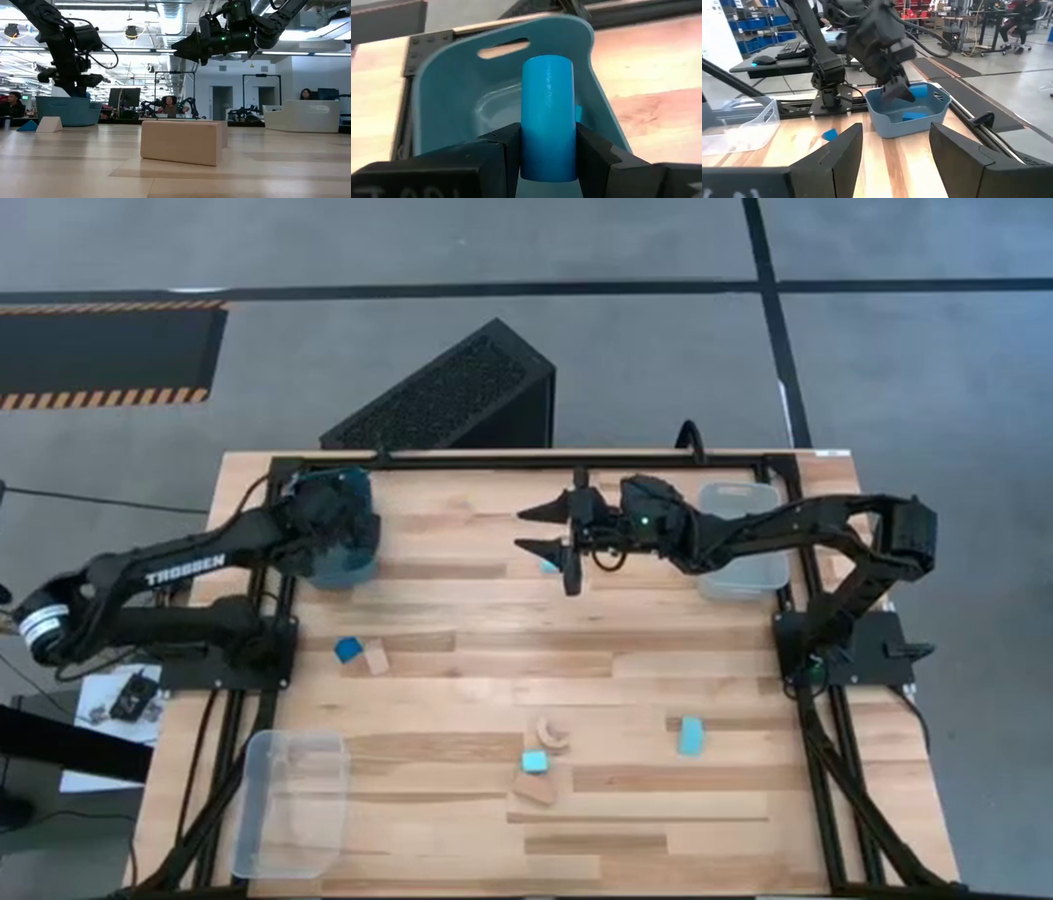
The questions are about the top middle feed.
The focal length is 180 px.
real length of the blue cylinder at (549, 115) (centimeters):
6.1
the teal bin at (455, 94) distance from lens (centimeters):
18.1
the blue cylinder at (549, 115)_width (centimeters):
2.7
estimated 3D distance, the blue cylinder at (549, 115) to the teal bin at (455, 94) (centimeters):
12.9
